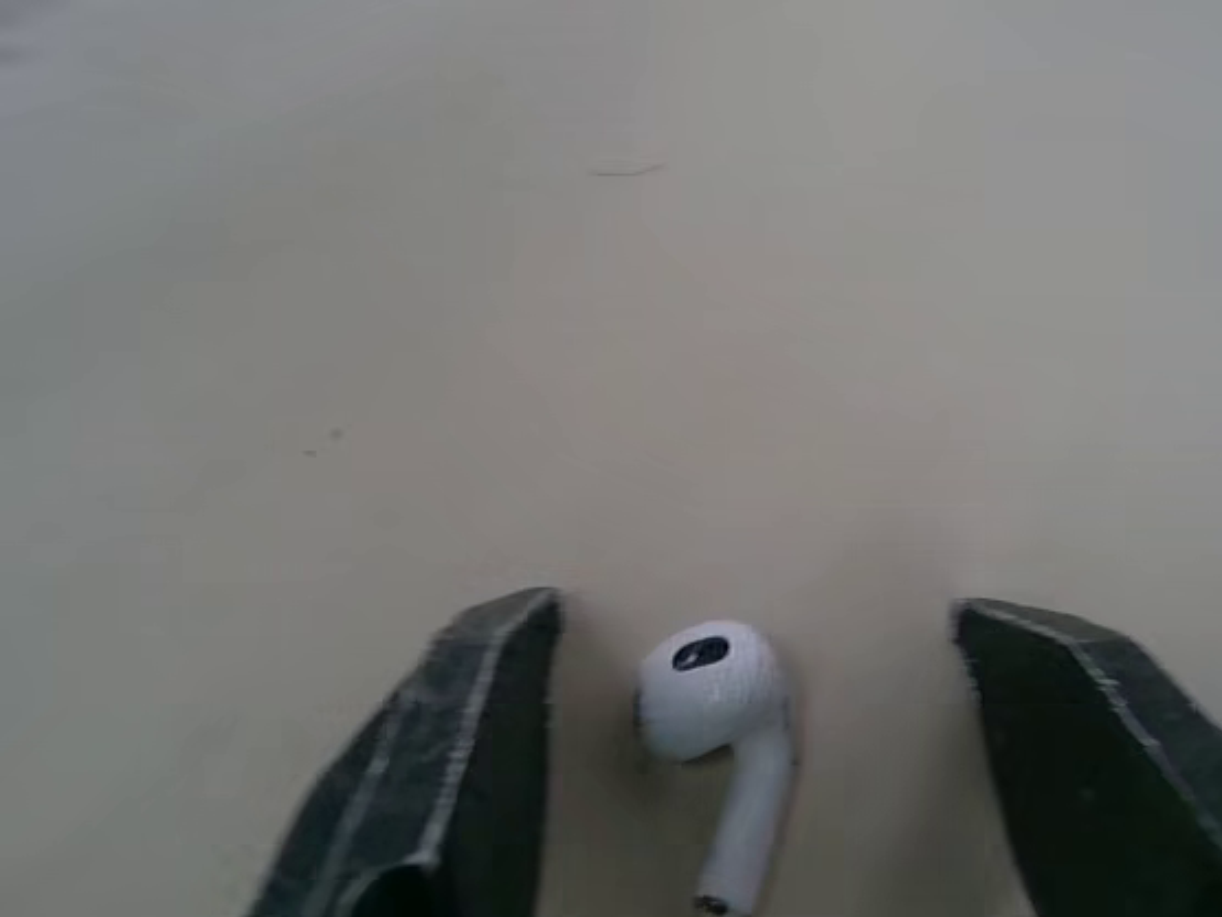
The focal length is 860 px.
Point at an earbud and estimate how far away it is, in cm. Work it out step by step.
Location: (715, 704)
Edge pixels: (689, 630), (768, 870)
Span in the image = √((768 - 689)² + (870 - 630)²) = 253 px
Physical span ≈ 2.7 cm
Distance = focal length × physical span / span in the image = 860 × 2.7 / 253 = 9.2 cm
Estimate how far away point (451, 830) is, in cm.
6.2
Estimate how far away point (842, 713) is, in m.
0.10
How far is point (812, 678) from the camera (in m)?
0.10
